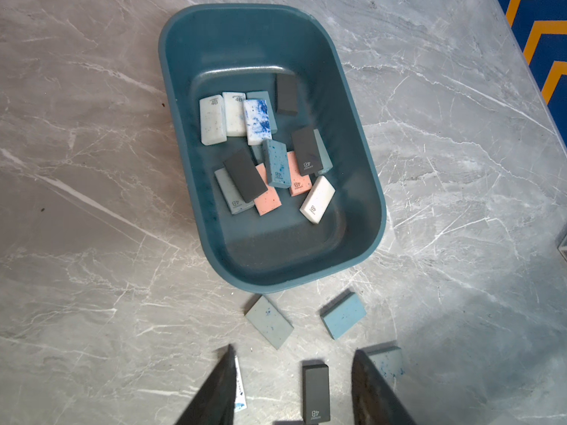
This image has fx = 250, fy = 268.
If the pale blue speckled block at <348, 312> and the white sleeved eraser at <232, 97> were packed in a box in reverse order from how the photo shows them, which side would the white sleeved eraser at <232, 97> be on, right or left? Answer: right
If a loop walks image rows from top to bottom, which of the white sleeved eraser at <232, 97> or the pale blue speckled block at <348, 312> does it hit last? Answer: the pale blue speckled block
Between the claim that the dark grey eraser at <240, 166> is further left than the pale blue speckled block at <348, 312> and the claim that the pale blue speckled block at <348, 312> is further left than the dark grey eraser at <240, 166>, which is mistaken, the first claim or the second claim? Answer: the second claim
